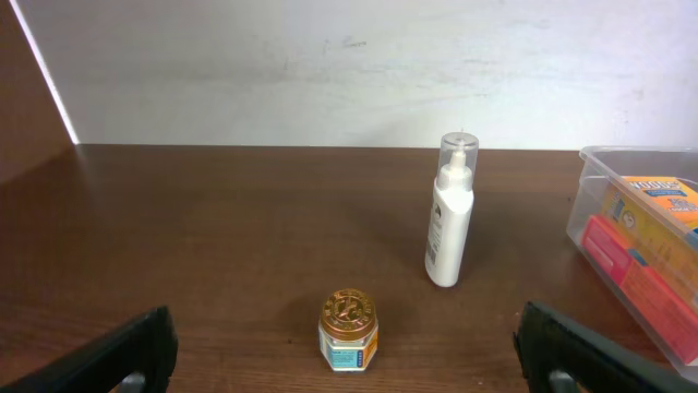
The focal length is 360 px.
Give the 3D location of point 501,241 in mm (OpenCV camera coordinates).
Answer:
(169, 50, 401)

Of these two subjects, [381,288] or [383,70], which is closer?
[381,288]

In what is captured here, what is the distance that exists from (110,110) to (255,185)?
34.9 centimetres

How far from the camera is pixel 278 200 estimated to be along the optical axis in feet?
1.584

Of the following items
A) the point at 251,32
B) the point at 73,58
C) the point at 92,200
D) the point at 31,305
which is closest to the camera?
the point at 31,305

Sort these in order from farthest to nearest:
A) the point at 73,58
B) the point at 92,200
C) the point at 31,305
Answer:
the point at 73,58 > the point at 92,200 > the point at 31,305

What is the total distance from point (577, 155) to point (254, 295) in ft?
1.879

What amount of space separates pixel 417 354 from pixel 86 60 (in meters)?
0.695

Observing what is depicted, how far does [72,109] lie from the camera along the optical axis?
0.643 metres

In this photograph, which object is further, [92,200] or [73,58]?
[73,58]

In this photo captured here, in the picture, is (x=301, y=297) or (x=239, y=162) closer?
(x=301, y=297)

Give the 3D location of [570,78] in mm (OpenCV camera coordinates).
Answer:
(346, -189, 555)

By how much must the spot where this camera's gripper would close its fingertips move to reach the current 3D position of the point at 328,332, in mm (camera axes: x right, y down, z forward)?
(-16, 62, 155)

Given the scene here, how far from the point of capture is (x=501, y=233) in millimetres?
415

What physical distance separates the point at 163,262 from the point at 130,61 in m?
0.406

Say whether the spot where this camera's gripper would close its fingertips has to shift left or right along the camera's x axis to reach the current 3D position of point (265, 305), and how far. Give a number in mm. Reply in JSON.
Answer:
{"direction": "left", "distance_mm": 79}

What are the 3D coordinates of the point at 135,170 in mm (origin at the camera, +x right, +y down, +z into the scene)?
(-350, -43, 568)

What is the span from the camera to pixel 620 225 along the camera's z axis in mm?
333

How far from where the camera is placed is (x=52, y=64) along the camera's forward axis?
605mm

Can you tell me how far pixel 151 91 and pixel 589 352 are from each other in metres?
0.709

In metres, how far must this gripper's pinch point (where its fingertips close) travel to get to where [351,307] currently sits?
0.170

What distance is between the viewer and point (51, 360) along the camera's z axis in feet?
0.909

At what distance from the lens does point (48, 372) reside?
0.061 meters

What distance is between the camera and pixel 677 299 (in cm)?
27.2

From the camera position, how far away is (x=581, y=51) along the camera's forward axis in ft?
1.752

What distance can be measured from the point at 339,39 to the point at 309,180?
8.86 inches

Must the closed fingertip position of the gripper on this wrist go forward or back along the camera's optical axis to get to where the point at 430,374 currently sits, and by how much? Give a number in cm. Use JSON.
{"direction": "forward", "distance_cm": 16.9}
